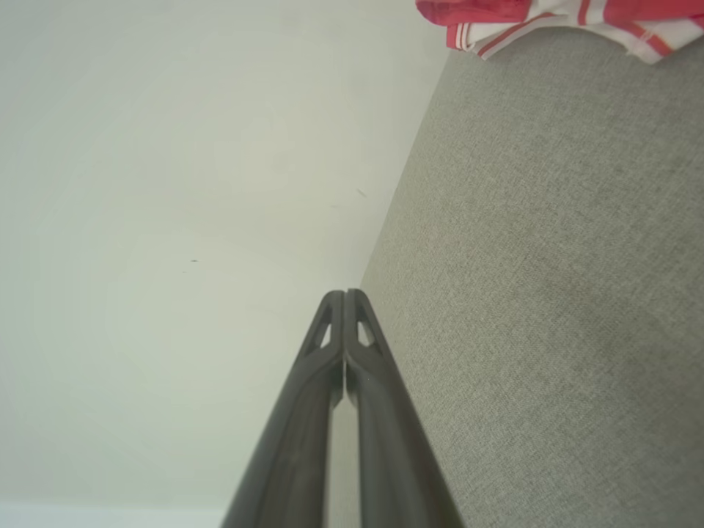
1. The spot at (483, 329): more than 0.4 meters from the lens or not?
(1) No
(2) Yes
1
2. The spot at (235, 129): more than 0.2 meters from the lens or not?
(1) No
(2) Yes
2
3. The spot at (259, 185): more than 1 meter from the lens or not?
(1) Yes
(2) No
2
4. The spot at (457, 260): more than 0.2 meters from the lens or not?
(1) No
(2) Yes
2
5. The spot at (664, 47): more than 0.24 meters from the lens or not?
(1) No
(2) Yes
1
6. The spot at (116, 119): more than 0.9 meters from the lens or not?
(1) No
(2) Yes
1
